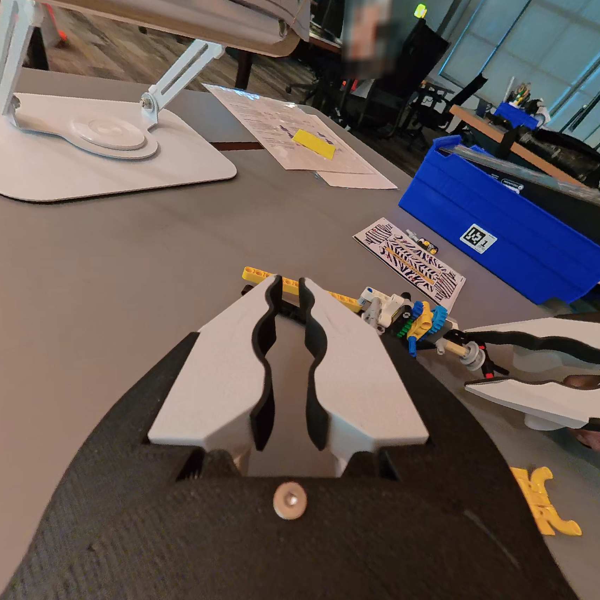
The yellow beam near (253, 272) appears at a camera distance of 221 millimetres.
Depth comparison of the assembly near (413, 321) and the blue bin near (505, 226): the farther is the blue bin.
The distance between the lens and the surface at (551, 530) is 191 millimetres.
A string stretched from the surface at (486, 392) to the blue bin near (505, 226) would measure 312 millimetres.
Of the surface at (573, 408) and the surface at (238, 100), the one sitting further away is the surface at (238, 100).
The surface at (109, 257) is at a depth of 202 millimetres.
